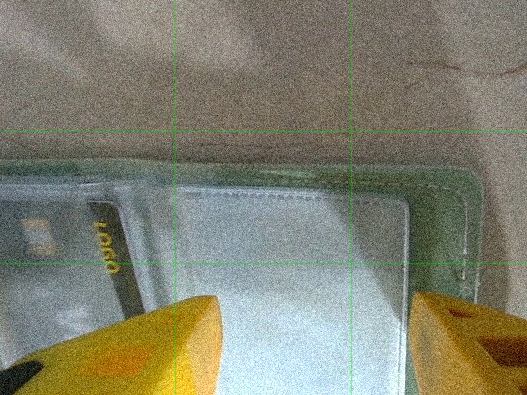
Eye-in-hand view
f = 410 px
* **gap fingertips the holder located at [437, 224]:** 3.5 cm
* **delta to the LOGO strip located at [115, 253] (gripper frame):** Left by 5.4 cm / up by 0.1 cm / forward by 2.1 cm
